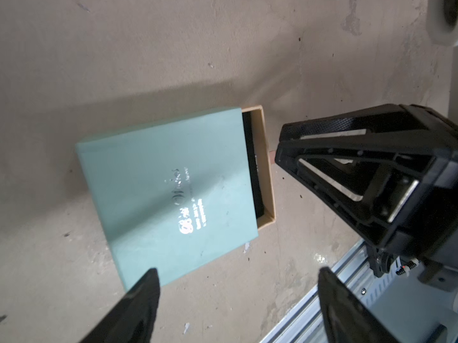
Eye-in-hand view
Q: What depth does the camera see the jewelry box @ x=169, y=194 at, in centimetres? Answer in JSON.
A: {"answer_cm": 12}
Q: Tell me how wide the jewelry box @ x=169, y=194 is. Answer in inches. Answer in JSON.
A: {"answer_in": 4}
